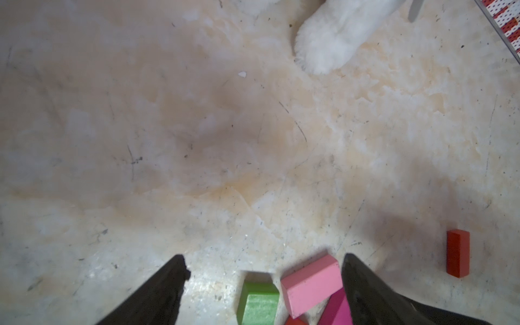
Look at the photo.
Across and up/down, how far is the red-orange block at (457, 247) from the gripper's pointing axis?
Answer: Go 28.7 centimeters right and 13.9 centimeters down.
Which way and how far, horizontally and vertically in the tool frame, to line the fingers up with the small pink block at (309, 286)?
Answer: Go 4.5 centimeters right and 8.9 centimeters down.
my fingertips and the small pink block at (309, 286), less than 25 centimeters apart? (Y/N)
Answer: Y
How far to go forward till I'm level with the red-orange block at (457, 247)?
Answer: 12.1 centimeters.
